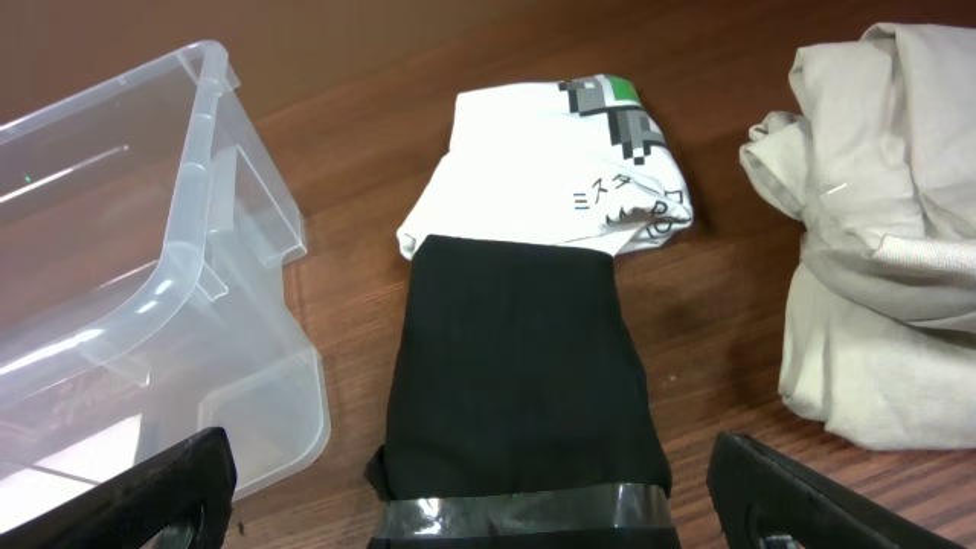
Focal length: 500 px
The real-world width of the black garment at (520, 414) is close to 3.6 inches.
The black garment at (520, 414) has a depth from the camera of 6.7 inches.
